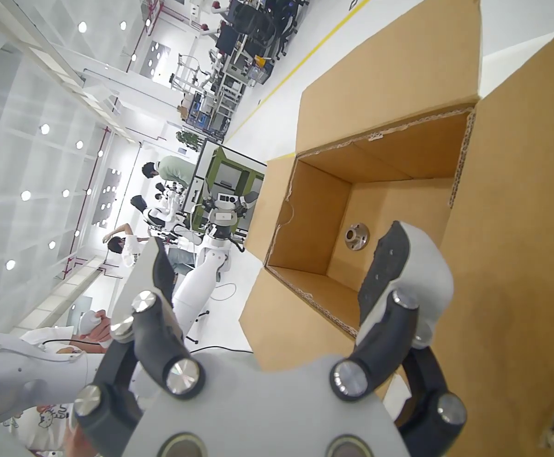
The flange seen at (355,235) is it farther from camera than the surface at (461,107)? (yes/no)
yes
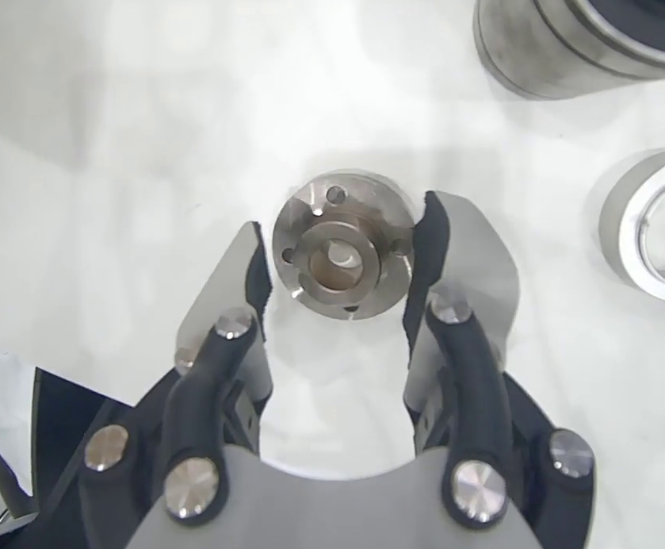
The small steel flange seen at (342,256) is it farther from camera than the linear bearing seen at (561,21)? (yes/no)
yes
